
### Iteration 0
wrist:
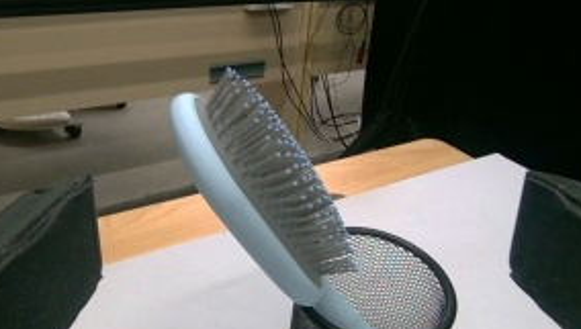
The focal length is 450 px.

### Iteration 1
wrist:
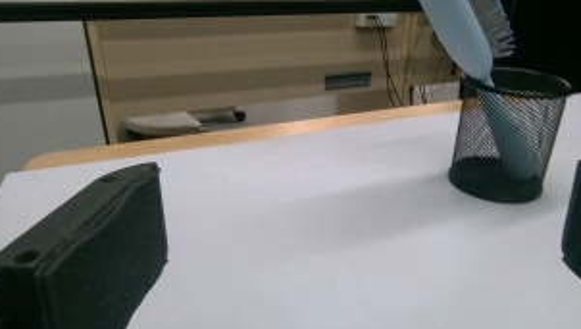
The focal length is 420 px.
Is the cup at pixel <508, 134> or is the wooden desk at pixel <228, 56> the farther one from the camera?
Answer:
the wooden desk
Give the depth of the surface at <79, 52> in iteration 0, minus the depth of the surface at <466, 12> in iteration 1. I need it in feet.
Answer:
3.1 feet
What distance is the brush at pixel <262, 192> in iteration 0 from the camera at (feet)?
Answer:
around 0.6 feet
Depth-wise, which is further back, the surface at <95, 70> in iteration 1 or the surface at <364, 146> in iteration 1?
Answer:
the surface at <95, 70> in iteration 1
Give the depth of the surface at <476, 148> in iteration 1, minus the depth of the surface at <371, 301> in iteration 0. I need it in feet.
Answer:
0.2 feet
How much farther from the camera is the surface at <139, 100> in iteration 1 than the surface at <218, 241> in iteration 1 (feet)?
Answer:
around 3.7 feet
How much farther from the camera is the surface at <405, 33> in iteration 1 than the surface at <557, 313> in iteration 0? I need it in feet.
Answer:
5.2 feet
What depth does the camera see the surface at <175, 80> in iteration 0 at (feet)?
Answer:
around 4.7 feet
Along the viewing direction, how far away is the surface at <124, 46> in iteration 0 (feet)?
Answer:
around 4.2 feet
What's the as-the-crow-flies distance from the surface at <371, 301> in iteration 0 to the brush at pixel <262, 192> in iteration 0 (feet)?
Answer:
around 0.5 feet
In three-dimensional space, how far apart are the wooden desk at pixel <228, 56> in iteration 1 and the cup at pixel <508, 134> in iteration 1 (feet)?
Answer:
around 4.2 feet
